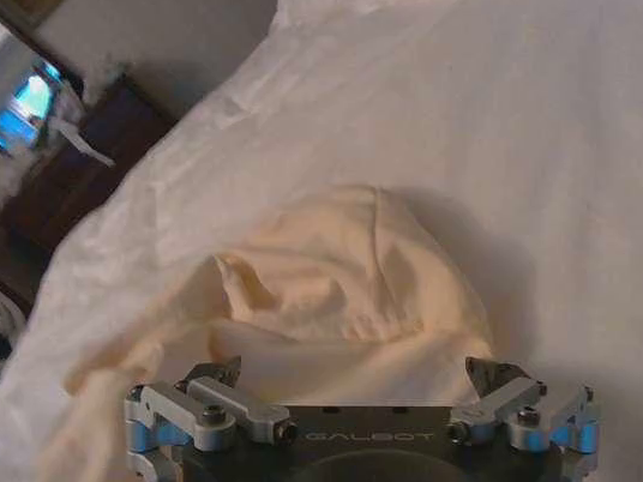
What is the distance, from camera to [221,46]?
10.909ft

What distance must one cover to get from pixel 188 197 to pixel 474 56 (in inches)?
20.75

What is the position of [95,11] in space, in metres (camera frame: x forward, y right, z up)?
(3.030, -1.426, 1.452)

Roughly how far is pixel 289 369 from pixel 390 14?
57.4 cm

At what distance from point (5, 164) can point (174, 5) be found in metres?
1.465

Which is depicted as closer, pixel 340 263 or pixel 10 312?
pixel 340 263

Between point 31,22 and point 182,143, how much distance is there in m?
2.416

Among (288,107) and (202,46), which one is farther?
(202,46)

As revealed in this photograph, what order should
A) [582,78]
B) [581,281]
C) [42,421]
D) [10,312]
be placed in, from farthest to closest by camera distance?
[10,312] > [42,421] > [582,78] > [581,281]

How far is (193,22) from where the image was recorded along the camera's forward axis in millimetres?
3223

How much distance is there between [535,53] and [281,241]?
0.780 feet

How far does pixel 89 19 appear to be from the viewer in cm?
303.4

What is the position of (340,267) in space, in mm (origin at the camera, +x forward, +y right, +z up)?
(292, 12, -17)

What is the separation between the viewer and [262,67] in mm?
1178

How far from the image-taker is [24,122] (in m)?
3.065

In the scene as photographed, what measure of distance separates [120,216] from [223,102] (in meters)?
0.399

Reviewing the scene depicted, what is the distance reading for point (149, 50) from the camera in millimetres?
3199

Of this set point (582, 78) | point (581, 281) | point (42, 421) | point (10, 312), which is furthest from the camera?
point (10, 312)

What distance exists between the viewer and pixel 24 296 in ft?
9.082

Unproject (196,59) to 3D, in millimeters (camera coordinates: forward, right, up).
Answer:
(3302, -863, 1256)

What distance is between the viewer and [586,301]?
21.9 cm

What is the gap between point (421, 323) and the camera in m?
0.256

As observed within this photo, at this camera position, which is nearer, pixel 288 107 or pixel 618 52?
pixel 618 52
